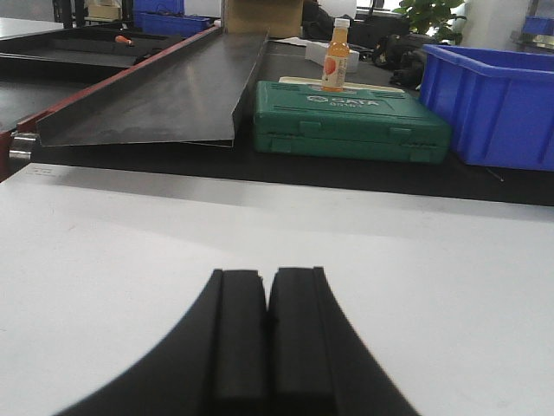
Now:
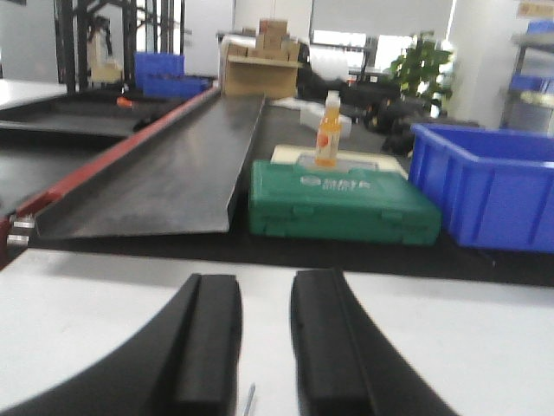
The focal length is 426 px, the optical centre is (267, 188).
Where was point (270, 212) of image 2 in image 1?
[276, 127]
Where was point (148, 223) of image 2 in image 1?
[151, 134]
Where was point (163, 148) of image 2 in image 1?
[164, 75]
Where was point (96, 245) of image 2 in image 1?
[99, 160]
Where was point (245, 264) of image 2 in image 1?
[250, 182]
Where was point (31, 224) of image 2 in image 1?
[33, 138]
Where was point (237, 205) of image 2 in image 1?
[240, 127]
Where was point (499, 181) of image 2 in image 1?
[514, 94]
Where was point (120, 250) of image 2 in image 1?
[124, 165]
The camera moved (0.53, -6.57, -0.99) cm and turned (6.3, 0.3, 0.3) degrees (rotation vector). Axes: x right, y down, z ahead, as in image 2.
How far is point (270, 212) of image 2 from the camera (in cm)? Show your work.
Same point in image 1: (276, 127)
Lens distortion: small
Corrected for the turn = (276, 127) rotated by (-6.3, -0.3, -0.3) degrees = (273, 174)
Disparity in y = 174 − 212 = -38 px
Pixels from centre = 174 − 188 = -14 px
Depth = (focal length × move down − pixels from centre × move ahead) / disparity = (426 × (-6.57) − (-14) × (-0.99)) / (-38) = (-2798.82 − 13.86) / (-38) = -2812.68 / (-38) = 74.0 cm
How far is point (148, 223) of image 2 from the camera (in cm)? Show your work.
Same point in image 1: (151, 134)
Lens distortion: small
Corrected for the turn = (151, 134) rotated by (-6.3, -0.3, -0.3) degrees = (149, 182)
Disparity in y = 182 − 223 = -41 px
Pixels from centre = 182 − 188 = -6 px
Depth = (focal length × move down − pixels from centre × move ahead) / disparity = (426 × (-6.57) − (-6) × (-0.99)) / (-41) = (-2798.82 − 5.94) / (-41) = -2804.76 / (-41) = 68.4 cm
